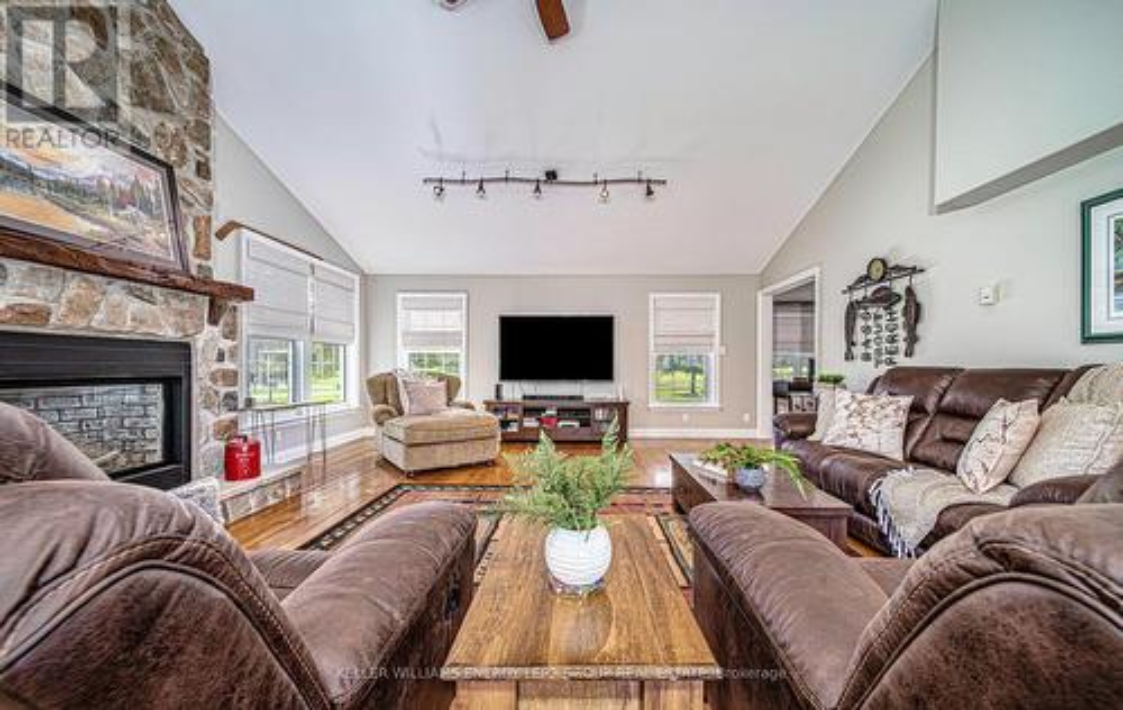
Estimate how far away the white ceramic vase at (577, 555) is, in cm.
124.0
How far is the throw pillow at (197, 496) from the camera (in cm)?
273.7
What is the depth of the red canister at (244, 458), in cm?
325.1
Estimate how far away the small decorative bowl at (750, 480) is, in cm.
242.2
